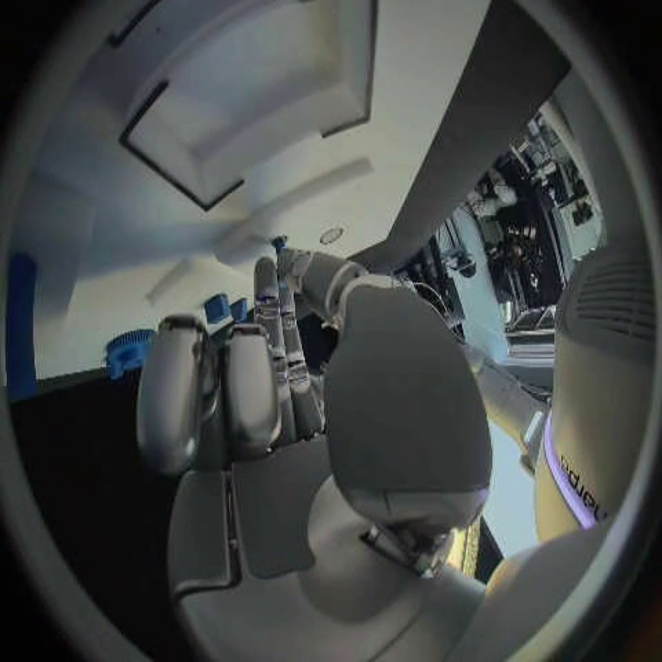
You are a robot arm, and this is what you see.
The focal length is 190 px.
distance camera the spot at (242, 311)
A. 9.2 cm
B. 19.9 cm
B. 19.9 cm
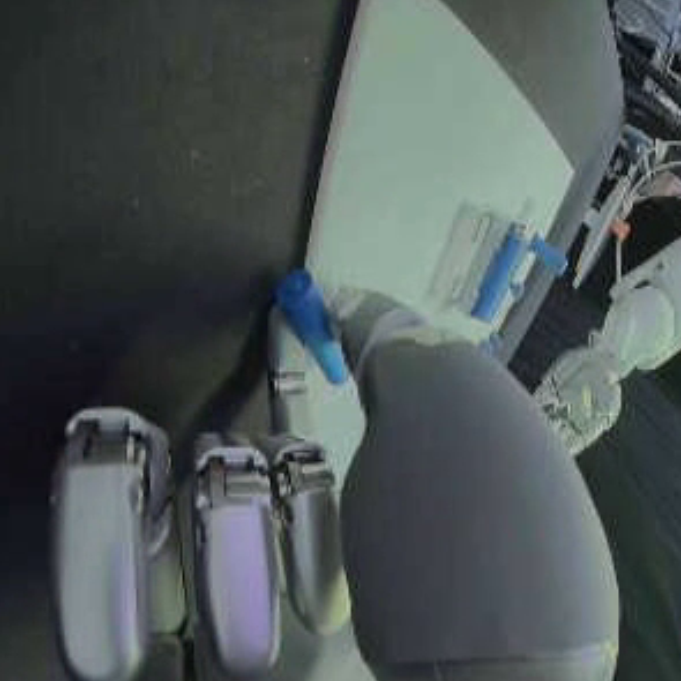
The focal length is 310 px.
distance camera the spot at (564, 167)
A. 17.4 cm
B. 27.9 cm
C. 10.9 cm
B. 27.9 cm
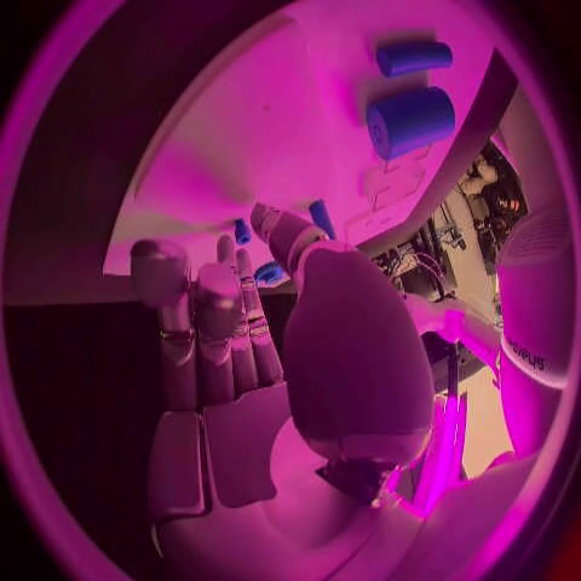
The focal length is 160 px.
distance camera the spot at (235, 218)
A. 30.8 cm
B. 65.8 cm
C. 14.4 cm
C. 14.4 cm
